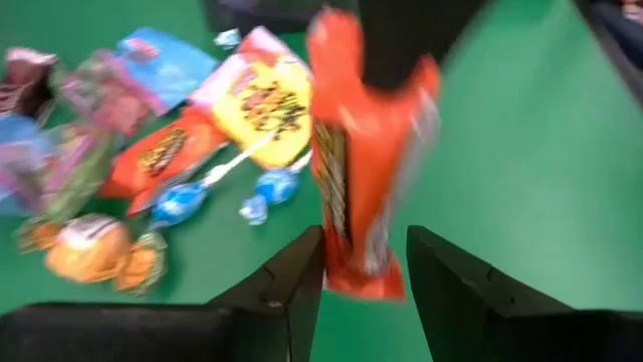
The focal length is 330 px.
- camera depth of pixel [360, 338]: 16.7 cm
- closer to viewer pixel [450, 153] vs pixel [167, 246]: pixel [167, 246]
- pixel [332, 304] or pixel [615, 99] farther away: pixel [615, 99]
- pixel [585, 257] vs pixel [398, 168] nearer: pixel [398, 168]
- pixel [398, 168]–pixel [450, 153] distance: 17.0 cm
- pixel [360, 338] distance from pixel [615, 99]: 29.3 cm
